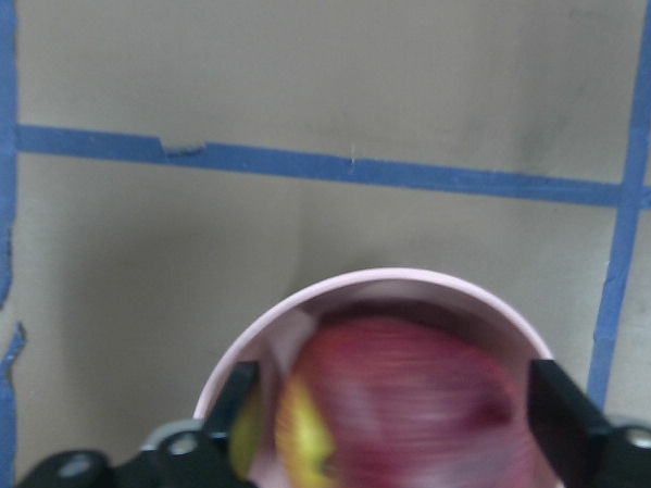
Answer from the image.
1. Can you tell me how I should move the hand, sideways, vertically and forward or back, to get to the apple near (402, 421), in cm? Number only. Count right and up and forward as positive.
[0.3, -0.9, -0.7]
